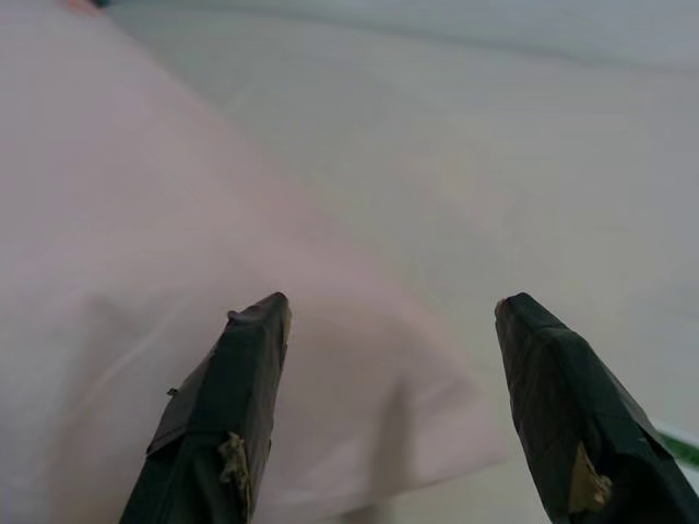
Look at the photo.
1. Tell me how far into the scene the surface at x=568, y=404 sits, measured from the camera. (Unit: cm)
About 7.0 cm from the camera.
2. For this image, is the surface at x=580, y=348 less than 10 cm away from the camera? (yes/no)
yes
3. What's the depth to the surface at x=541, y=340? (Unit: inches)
3.2 in from the camera.
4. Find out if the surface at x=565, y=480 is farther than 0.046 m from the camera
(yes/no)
yes
